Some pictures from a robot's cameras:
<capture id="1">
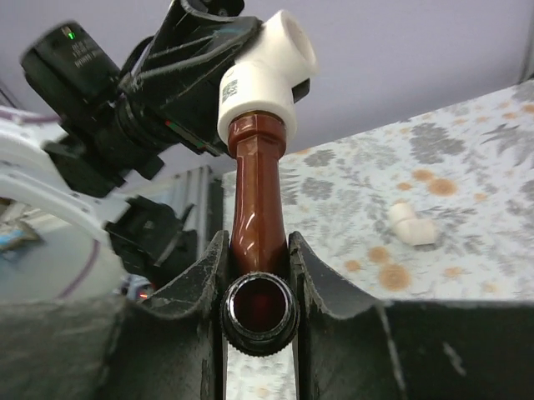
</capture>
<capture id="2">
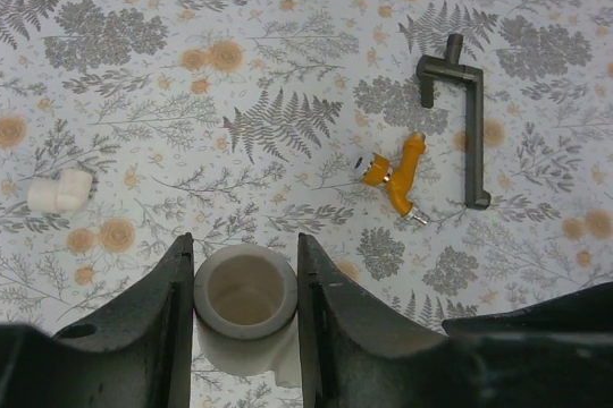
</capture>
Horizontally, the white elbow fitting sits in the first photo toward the right.
